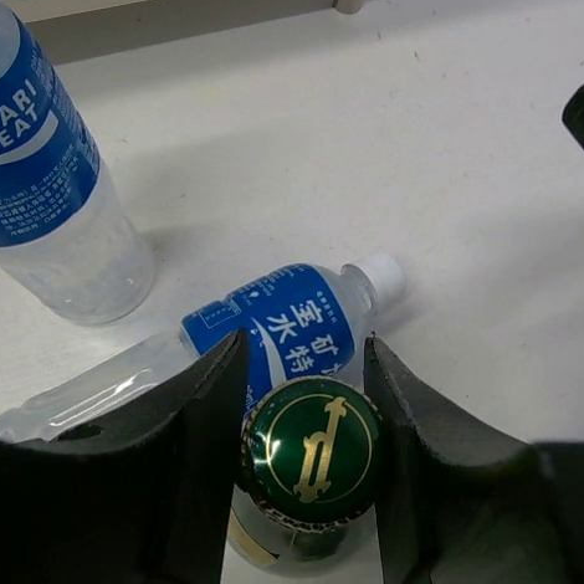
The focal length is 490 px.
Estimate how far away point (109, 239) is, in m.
0.24
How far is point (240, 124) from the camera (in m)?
0.35
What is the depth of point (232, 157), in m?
0.34
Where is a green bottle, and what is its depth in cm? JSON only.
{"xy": [302, 497], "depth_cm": 10.4}
